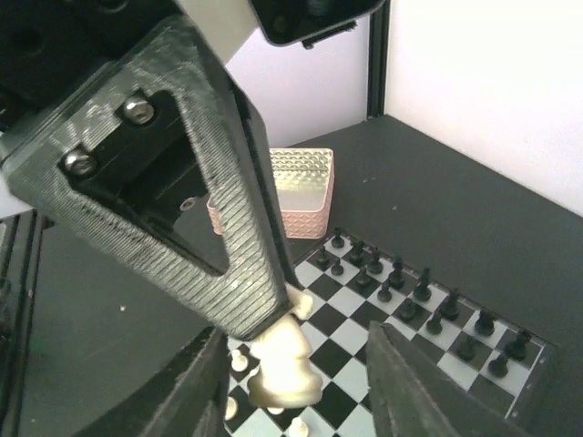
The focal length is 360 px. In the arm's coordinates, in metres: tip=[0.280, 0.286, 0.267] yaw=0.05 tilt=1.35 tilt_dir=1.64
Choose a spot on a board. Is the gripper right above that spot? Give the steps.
Board: at (347, 305)
Going straight down, the gripper lands at: (298, 343)
Offset right in the image ≈ 0.036 m
Offset up in the image ≈ 0.196 m
Image right, in the arm's axes = (cos(yaw), sin(yaw)) = (cos(0.05), sin(0.05)) = (0.999, 0.050)
Image up, in the arm's axes = (-sin(yaw), cos(yaw)) = (-0.050, 0.999)
Move = offset right · image right + offset up · image up = 0.036 · (0.999, 0.050) + 0.196 · (-0.050, 0.999) = (0.026, 0.198) m
Target = tip + move = (0.280, 0.286) + (0.026, 0.198) = (0.306, 0.484) m
Length of the move = √(0.026² + 0.198²) = 0.200 m
Lined up (within 0.02 m)? 0.200 ≥ 0.02, so no
